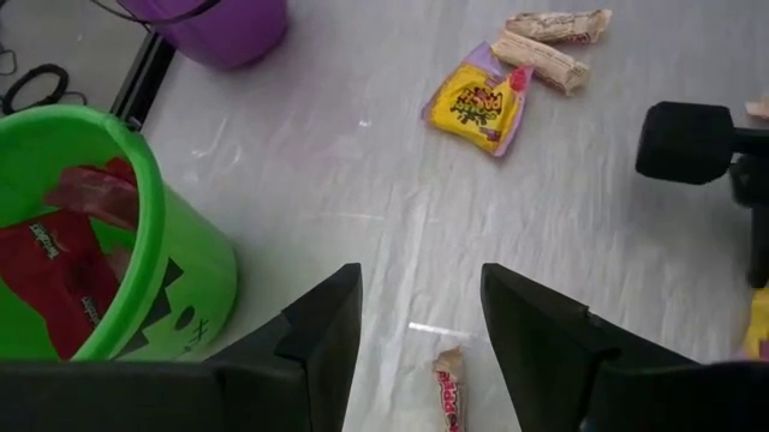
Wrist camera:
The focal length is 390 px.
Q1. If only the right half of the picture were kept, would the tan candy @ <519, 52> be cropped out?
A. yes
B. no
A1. B.

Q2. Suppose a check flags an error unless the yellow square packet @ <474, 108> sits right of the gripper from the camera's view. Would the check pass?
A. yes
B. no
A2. A.

